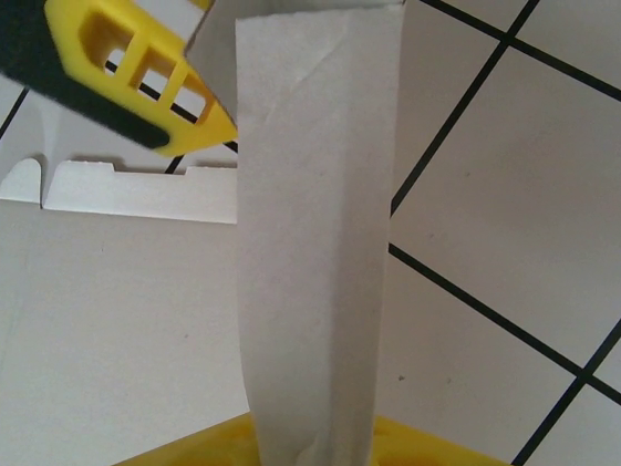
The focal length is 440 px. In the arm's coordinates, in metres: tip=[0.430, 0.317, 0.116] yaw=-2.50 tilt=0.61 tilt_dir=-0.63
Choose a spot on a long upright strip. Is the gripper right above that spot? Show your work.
Long upright strip: pixel (316, 223)
Going straight down, the gripper lands at: (302, 431)
Offset right in the image ≈ 0.011 m
Offset up in the image ≈ 0.036 m
Image right, in the arm's axes = (cos(yaw), sin(yaw)) = (cos(-2.50), sin(-2.50)) = (-0.801, -0.598)
Image up, in the arm's axes = (-sin(yaw), cos(yaw)) = (0.598, -0.801)
Move = offset right × image right + offset up × image up = 0.011 × (-0.801, -0.598) + 0.036 × (0.598, -0.801) = (0.013, -0.035) m
New position = tip + move = (0.430, 0.317) + (0.013, -0.035) = (0.443, 0.282) m
Distance to move = √(0.013² + (-0.035)²) = 0.037 m
Lined up (within 0.02 m)? 0.037 ≥ 0.02, so no
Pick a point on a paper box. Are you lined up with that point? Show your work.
Paper box: pixel (105, 332)
Going straight down, the gripper lands at: (302, 431)
Offset right in the image ≈ -0.119 m
Offset up in the image ≈ 0.019 m
Image right, in the arm's axes = (cos(yaw), sin(yaw)) = (cos(-2.50), sin(-2.50)) = (-0.801, -0.598)
Image up, in the arm's axes = (-sin(yaw), cos(yaw)) = (0.598, -0.801)
Move = offset right × image right + offset up × image up = -0.119 × (-0.801, -0.598) + 0.019 × (0.598, -0.801) = (0.107, 0.056) m
New position = tip + move = (0.430, 0.317) + (0.107, 0.056) = (0.537, 0.373) m
Distance to move = √(0.107² + 0.056²) = 0.121 m
Lined up (within 0.02 m)? 0.121 ≥ 0.02, so no
